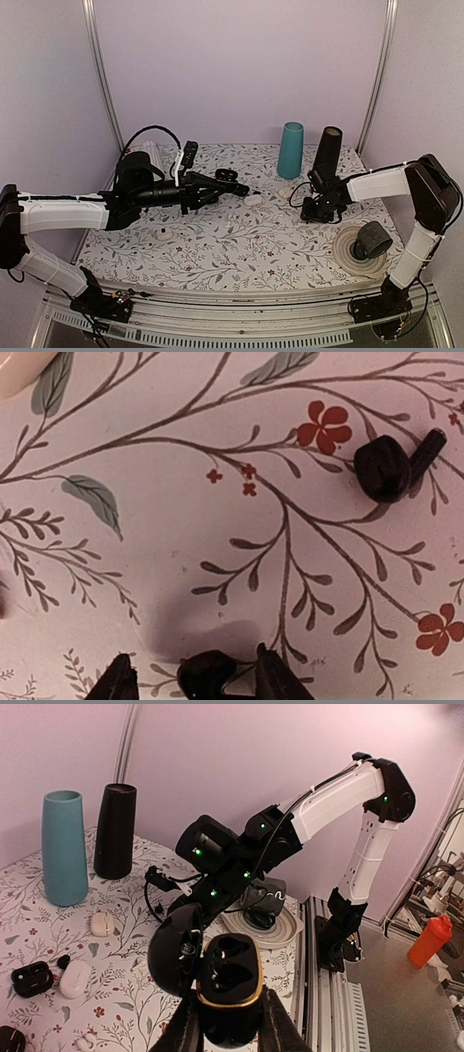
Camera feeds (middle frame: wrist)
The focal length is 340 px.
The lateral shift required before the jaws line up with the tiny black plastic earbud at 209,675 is 0.004 m right.
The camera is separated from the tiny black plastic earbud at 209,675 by 0.096 m.
